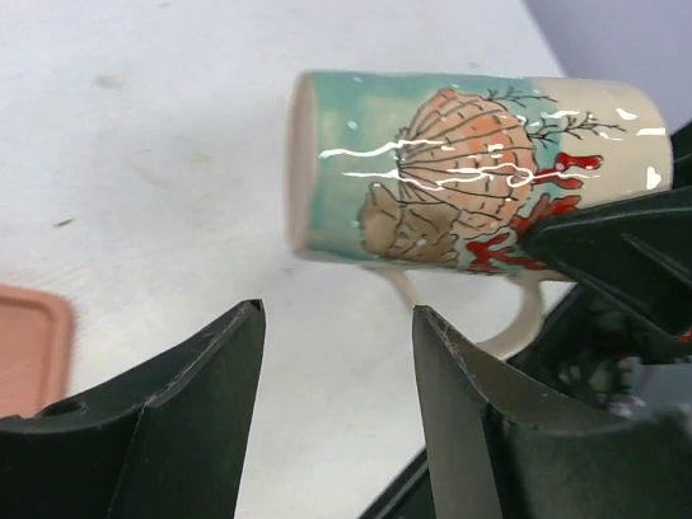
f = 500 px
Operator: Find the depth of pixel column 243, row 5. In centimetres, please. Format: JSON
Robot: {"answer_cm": 50.5}
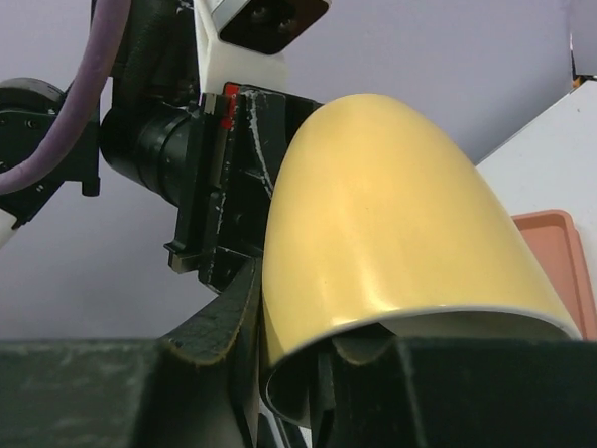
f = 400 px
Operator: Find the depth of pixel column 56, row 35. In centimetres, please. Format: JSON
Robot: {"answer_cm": 44.8}
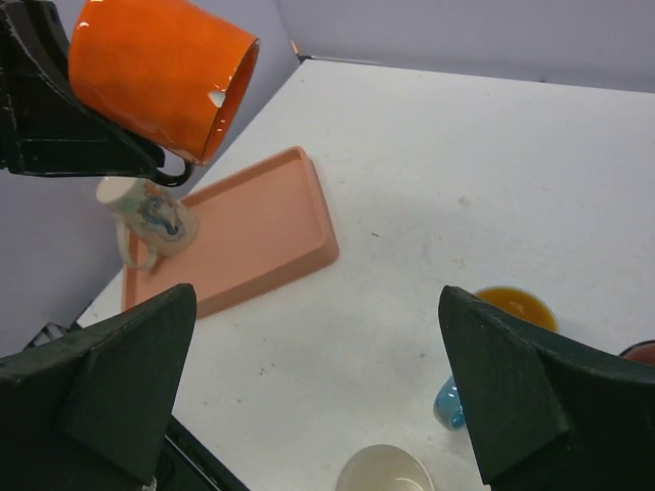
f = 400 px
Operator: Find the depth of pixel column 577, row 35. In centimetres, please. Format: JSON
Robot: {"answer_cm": 56.3}
